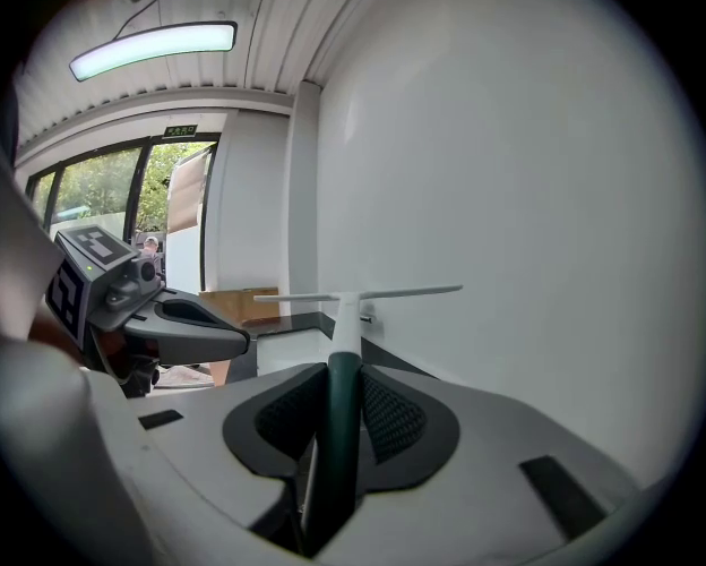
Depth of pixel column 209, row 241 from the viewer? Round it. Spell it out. one hundred eight centimetres
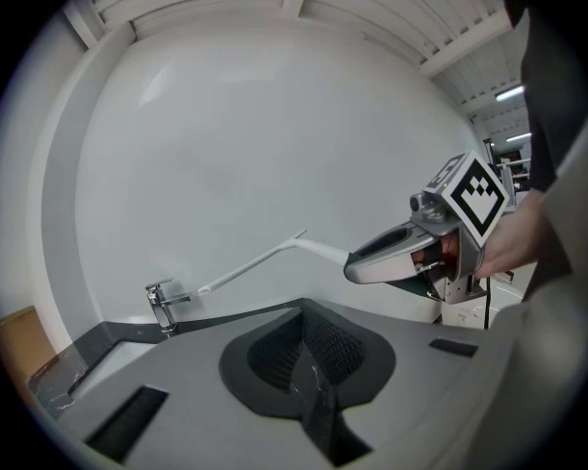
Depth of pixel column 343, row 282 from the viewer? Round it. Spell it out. fifty-four centimetres
